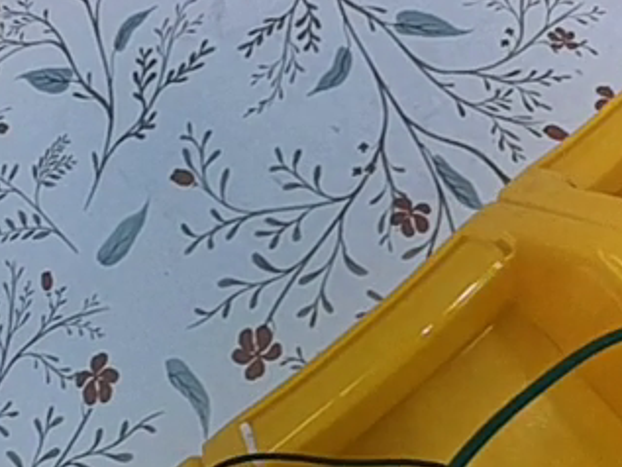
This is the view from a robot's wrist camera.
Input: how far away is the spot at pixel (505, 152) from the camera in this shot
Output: Estimated at 24.5 cm.
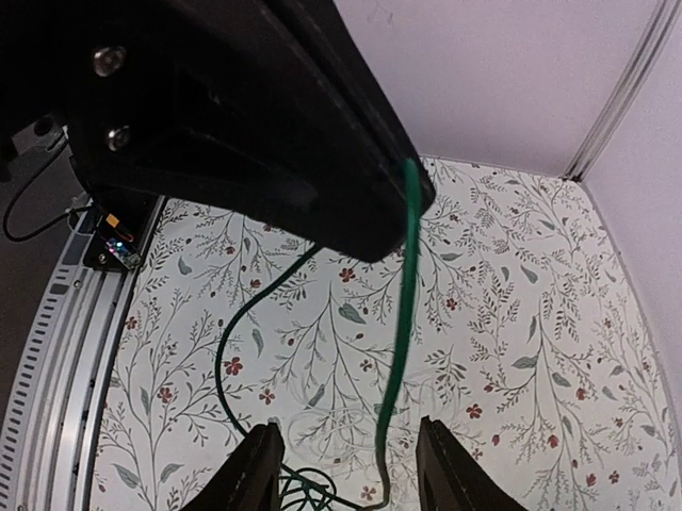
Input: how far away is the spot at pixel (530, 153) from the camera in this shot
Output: Estimated at 62.0 cm.
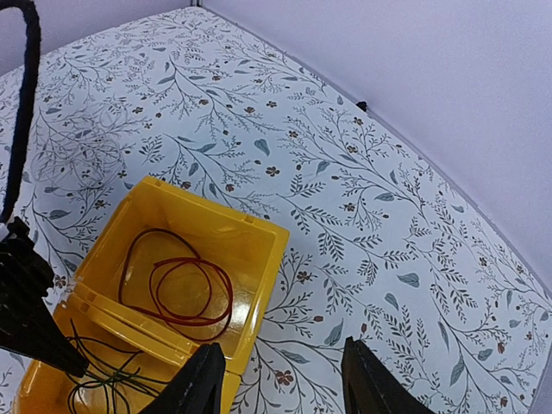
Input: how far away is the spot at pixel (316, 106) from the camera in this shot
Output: Estimated at 47.0 cm.
